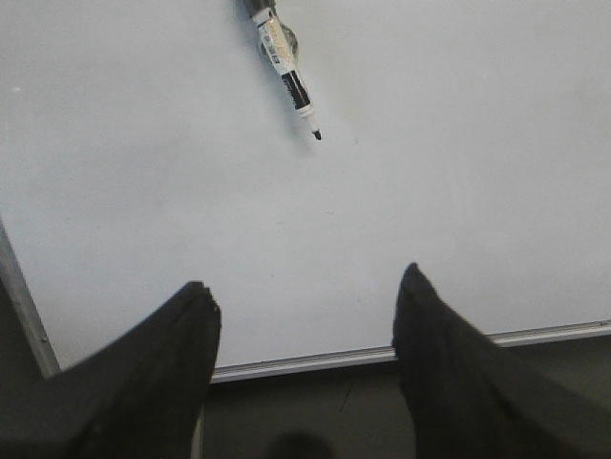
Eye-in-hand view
Query: Judging by depth only, is the surface at (347, 32) nearer to the viewer than the surface at (477, 418)?
Result: No
Query: What's the 3D distance the surface at (347, 32) to the surface at (237, 198)? No need to be exact.
Result: About 168 mm
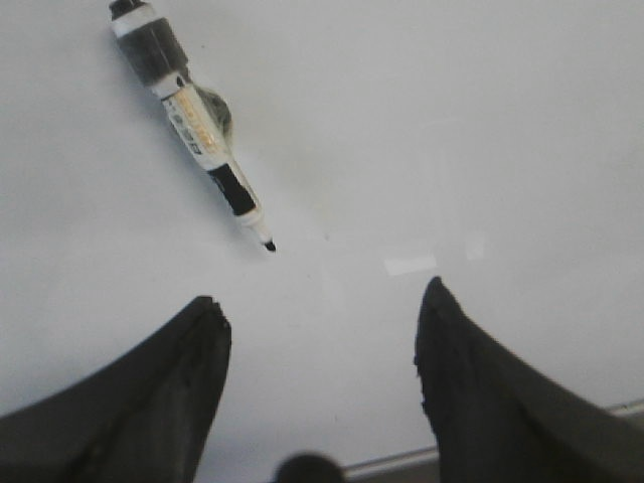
Query: Judging by depth only, is the surface at (524, 223) nearer to the viewer than the surface at (501, 420)?
Result: No
Query: What's the 3D distance the surface at (514, 50) to the surface at (175, 301)? No need to be exact.
Result: About 241 mm
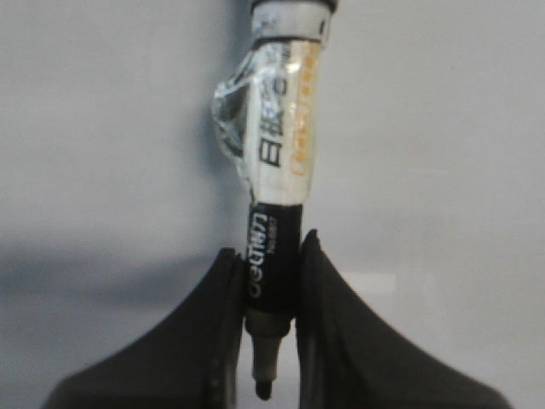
Query: Judging by depth only, is the surface at (151, 66) nearer to the viewer than the surface at (280, 141)?
Result: No
Query: What's the 3D distance the surface at (280, 141) to the surface at (158, 193)? No need to be exact.
Result: About 62 mm
